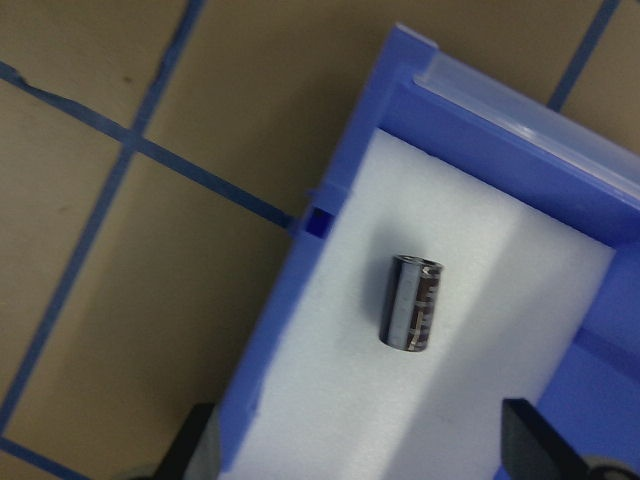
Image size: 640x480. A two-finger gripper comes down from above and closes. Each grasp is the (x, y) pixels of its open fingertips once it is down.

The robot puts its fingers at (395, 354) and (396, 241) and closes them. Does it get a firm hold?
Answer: Yes

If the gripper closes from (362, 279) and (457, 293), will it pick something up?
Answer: Yes

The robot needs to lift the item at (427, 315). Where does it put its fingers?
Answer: [[367, 293], [447, 306]]

